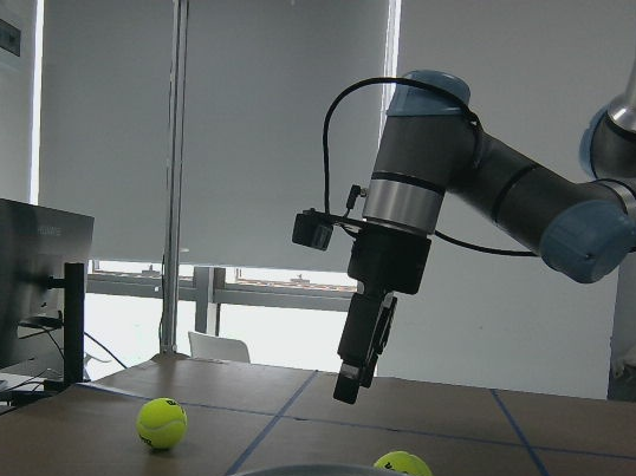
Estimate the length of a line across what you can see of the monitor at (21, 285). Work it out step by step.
True size ≈ 32.2 cm
Endpoints: (13, 367), (30, 204)
Apparent size = sqrt((30 - 13)^2 + (367 - 204)^2) = 164 px
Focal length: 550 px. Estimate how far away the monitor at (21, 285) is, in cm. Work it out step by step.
Distance from the camera = focal length * true size / apparent size = 550 * 32.2 / 164 = 108.0 cm
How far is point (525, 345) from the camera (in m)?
2.460
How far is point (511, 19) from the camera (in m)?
2.378
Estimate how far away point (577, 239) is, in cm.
47.0
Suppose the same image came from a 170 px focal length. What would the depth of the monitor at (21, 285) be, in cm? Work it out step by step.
Distance from the camera = focal length * true size / apparent size = 170 * 32.2 / 164 = 33.4 cm
